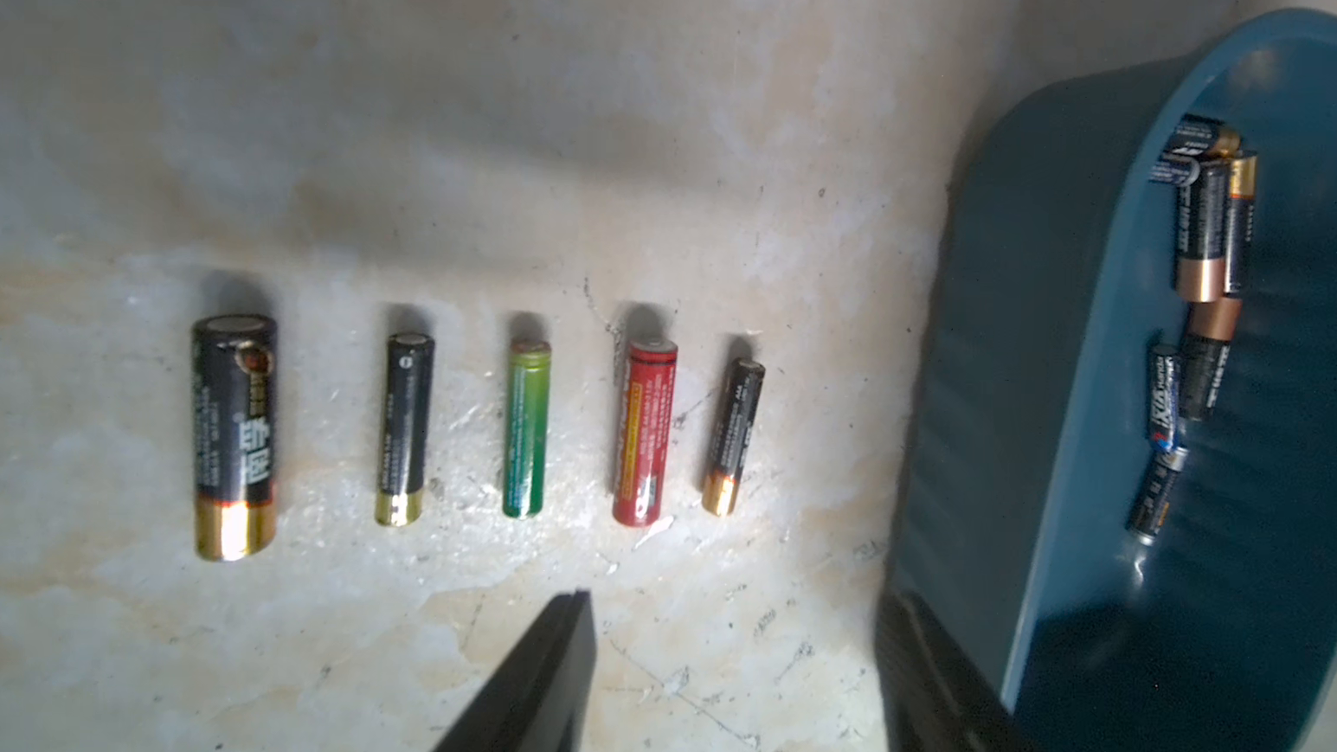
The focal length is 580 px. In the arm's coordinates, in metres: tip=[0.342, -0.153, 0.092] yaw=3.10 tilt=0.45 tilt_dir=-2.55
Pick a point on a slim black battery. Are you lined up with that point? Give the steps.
Slim black battery: pixel (411, 345)
Going straight down, the gripper lands at: (664, 445)
Gap right in the image ≈ -0.056 m
Gap up in the image ≈ 0.031 m
Image right, in the arm's axes = (cos(yaw), sin(yaw)) = (cos(3.10), sin(3.10)) = (-0.999, 0.042)
Image up, in the arm's axes = (-sin(yaw), cos(yaw)) = (-0.042, -0.999)
Move = gap right × image right + gap up × image up = -0.056 × (-0.999, 0.042) + 0.031 × (-0.042, -0.999) = (0.055, -0.033) m
New position = tip + move = (0.342, -0.153) + (0.055, -0.033) = (0.397, -0.186) m
Length of the move = √(0.055² + (-0.033)²) = 0.064 m
Lined up (within 0.02 m)? 0.064 ≥ 0.02, so no
